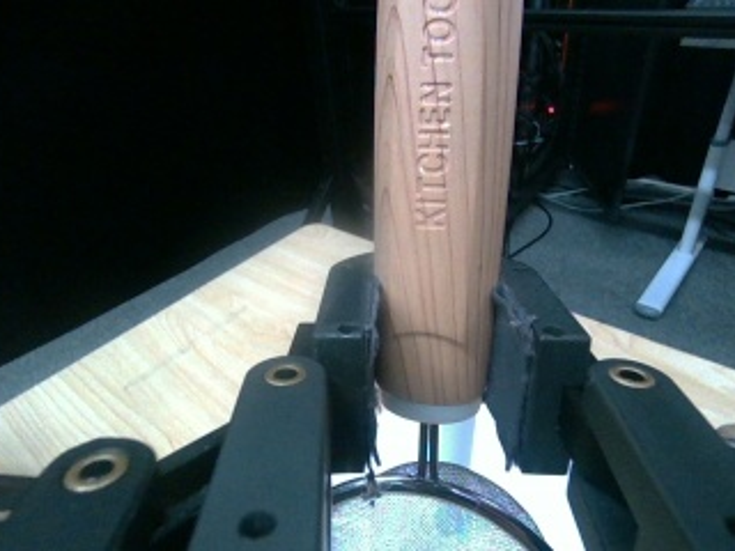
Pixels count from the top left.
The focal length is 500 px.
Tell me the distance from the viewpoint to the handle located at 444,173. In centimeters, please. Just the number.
8.4
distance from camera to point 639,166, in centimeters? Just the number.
191.5
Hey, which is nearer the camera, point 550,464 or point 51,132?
point 550,464
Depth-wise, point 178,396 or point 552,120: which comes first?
point 178,396
